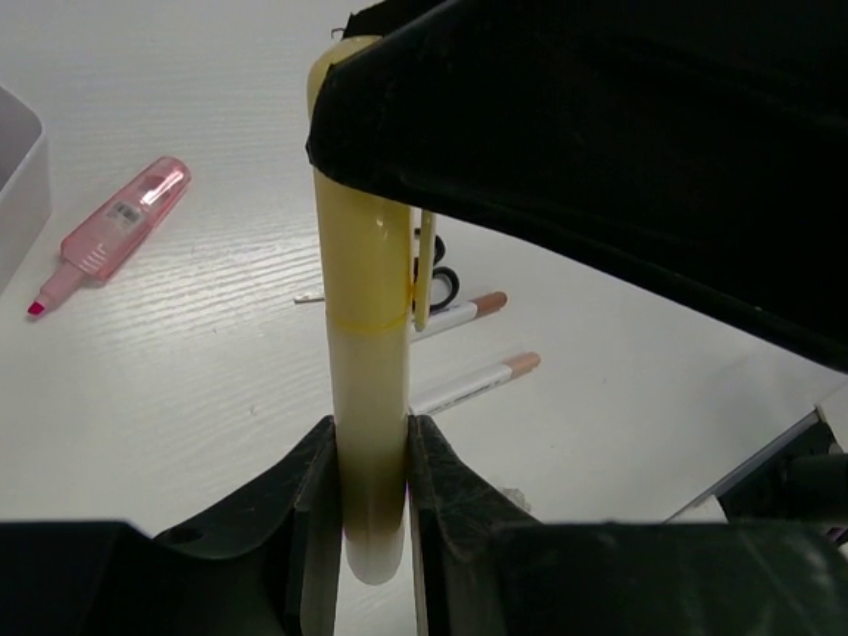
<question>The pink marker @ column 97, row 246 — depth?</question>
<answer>It's roughly 292 millimetres from the lens.</answer>
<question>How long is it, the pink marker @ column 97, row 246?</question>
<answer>It comes to about 115 millimetres.</answer>
